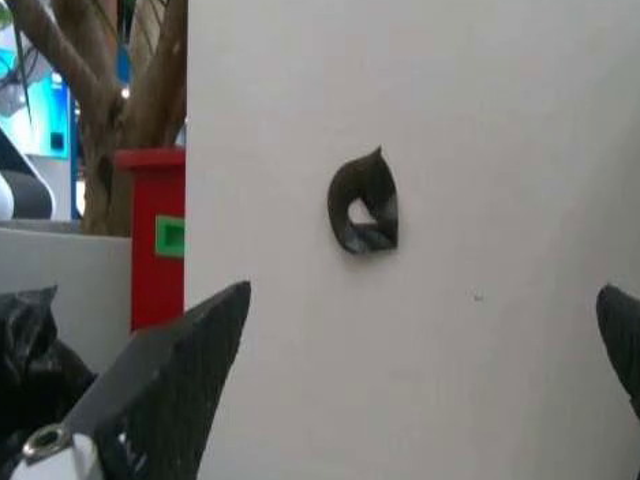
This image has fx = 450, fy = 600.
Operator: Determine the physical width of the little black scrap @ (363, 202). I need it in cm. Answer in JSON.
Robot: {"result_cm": 6.1}
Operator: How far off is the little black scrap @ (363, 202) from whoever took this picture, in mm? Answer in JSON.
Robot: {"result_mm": 389}
